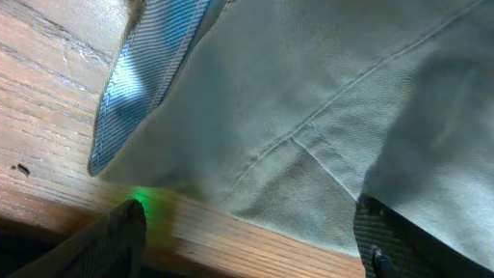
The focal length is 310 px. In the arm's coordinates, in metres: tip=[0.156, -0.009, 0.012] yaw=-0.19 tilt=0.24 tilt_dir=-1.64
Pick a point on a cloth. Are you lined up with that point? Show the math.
Cloth: pixel (365, 80)
Where the gripper would land: (246, 170)
Gap right in the picture ≈ 0.033 m
Gap up in the picture ≈ 0.037 m
Picture right, in the arm's axes = (cos(yaw), sin(yaw)) = (cos(-0.19), sin(-0.19)) = (0.982, -0.189)
Picture up, in the arm's axes = (-sin(yaw), cos(yaw)) = (0.189, 0.982)
Move = gap right · picture right + gap up · picture up = 0.033 · (0.982, -0.189) + 0.037 · (0.189, 0.982) = (0.039, 0.030) m
Goal = tip + move = (0.156, -0.009) + (0.039, 0.030) = (0.195, 0.021) m
Distance to move = √(0.039² + 0.030²) = 0.049 m
Lined up (within 0.02 m)? 0.049 ≥ 0.02, so no
